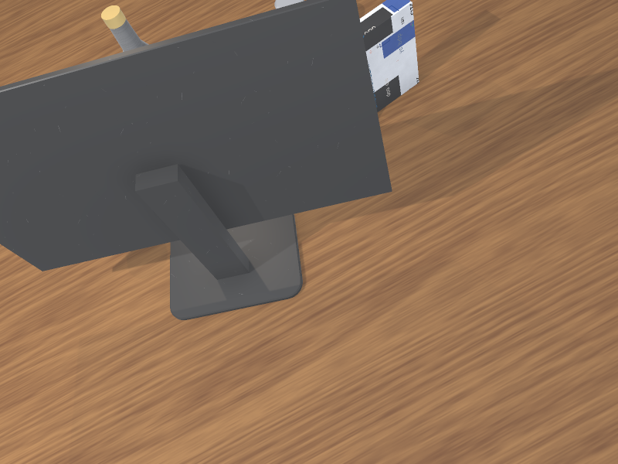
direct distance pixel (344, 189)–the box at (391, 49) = 0.286 m
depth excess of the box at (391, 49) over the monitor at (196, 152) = 0.242 m
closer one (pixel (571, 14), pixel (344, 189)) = pixel (344, 189)
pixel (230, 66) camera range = 0.562 m
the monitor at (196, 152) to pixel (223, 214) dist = 0.142 m
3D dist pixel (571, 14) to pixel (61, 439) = 1.111 m
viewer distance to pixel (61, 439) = 0.851 m
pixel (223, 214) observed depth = 0.793 m
